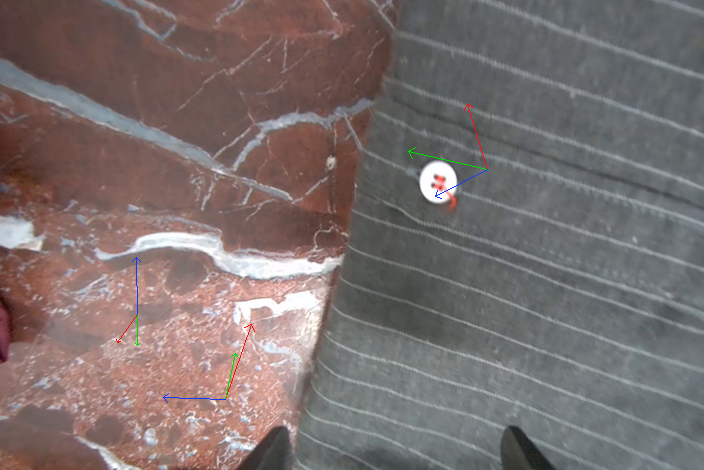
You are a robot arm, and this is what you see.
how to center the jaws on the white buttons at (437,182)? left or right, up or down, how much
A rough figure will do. 2 centimetres right; 6 centimetres up
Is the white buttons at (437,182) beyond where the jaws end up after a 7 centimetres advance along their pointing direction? no
